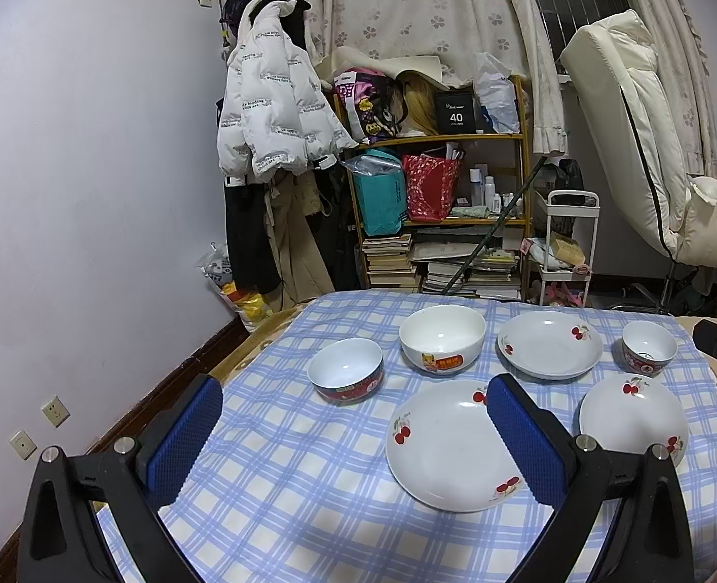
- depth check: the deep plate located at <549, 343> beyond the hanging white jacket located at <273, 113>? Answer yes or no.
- no
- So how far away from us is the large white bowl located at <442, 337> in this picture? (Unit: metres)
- 0.502 m
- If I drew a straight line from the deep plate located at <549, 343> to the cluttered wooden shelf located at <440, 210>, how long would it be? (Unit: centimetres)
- 76.7 cm
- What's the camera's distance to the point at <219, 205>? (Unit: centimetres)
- 125.2 cm
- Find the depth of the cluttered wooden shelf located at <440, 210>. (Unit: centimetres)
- 111.6 cm
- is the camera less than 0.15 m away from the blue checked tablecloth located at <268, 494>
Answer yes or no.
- no
